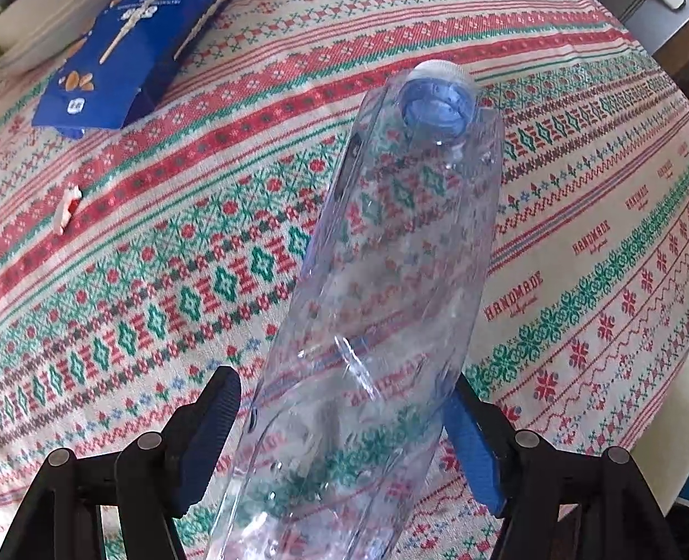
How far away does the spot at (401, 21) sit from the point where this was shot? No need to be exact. 7 inches
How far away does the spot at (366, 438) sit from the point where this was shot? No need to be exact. 3 inches
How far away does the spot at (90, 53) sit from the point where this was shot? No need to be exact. 5 inches
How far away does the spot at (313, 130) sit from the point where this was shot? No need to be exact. 6 inches
